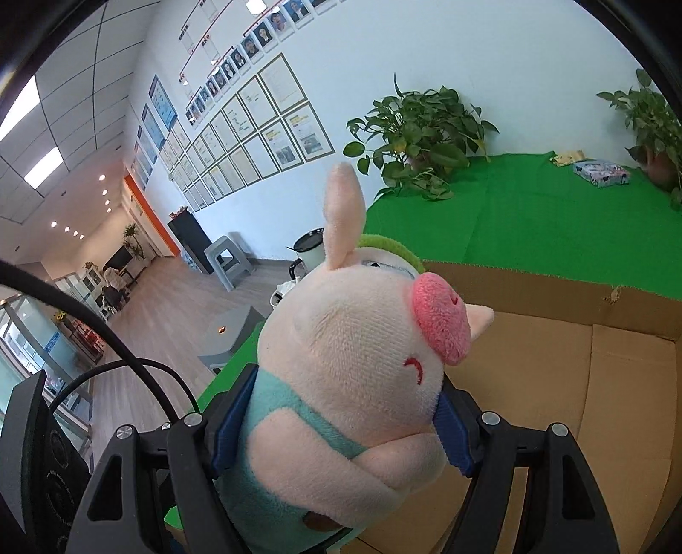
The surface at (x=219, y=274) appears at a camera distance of 298.7 cm.
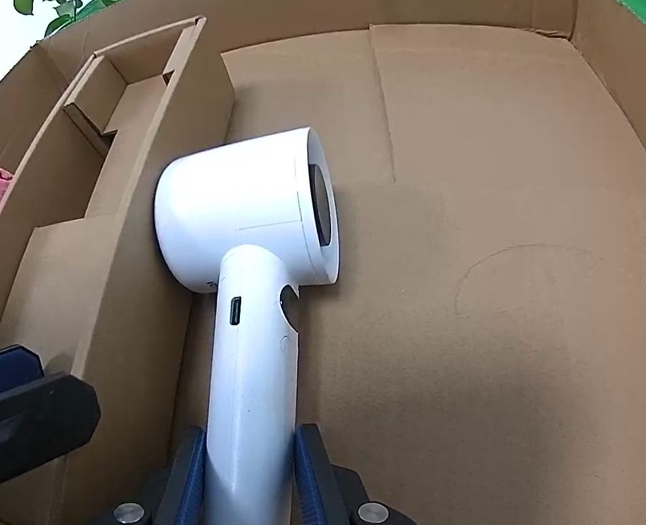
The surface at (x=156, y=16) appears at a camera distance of 26.7 cm.
